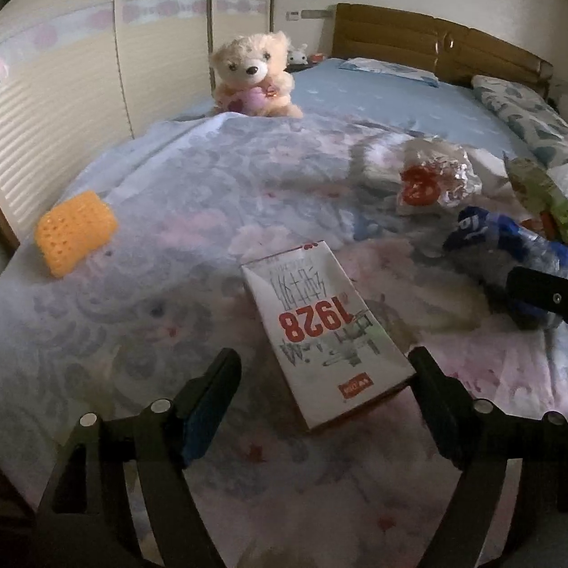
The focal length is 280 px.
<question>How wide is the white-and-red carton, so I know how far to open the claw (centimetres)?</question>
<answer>4.4 cm or so.</answer>
